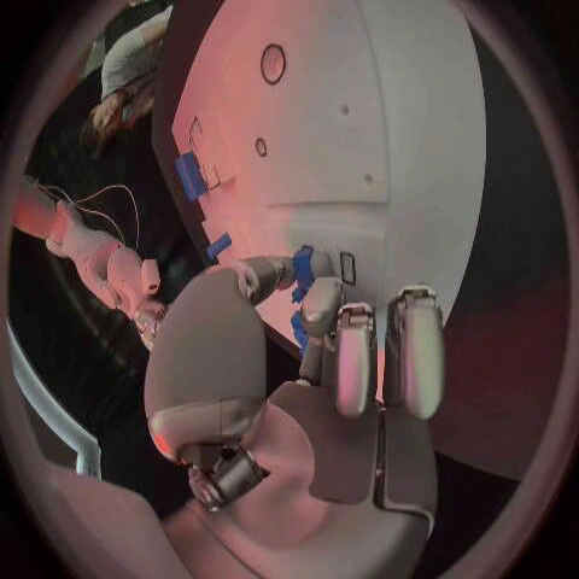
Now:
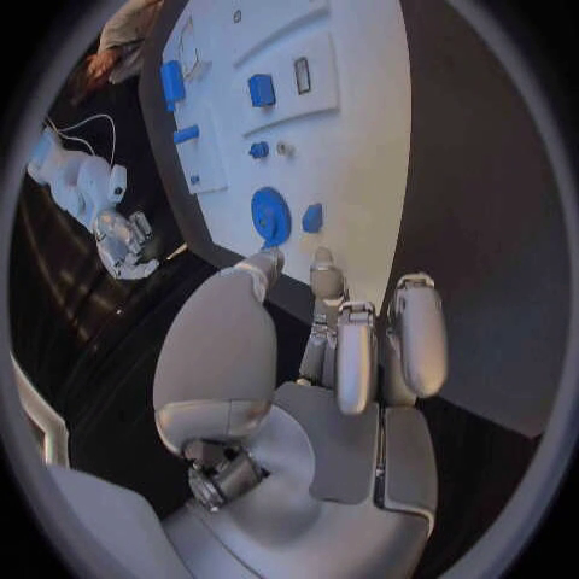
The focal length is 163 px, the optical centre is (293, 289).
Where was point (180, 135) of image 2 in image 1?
[214, 249]
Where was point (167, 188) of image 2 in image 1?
[194, 242]
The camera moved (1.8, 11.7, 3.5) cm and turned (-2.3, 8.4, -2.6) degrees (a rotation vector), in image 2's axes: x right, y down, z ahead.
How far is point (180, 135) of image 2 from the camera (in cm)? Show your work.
In image 1: (214, 249)
Lens distortion: too large to triangulate
Depth by eye ≈ 15.9 cm
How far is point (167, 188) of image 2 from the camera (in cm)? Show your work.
In image 1: (194, 242)
Lens distortion: too large to triangulate
Depth by eye ≈ 45.8 cm
